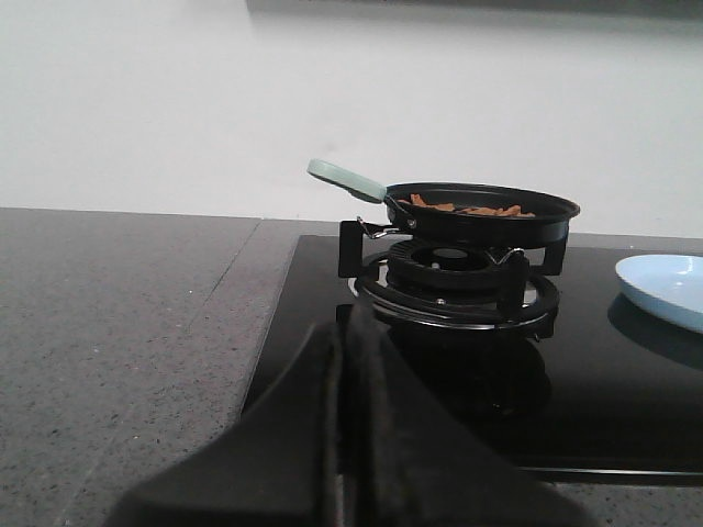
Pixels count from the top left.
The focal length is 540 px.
Seen from the camera, the spot at pixel 452,399 lies at a depth of 31 cm.
The picture puts the spot at pixel 122,37 at a depth of 68 cm.
The depth of the spot at pixel 448,163 is 73 cm.
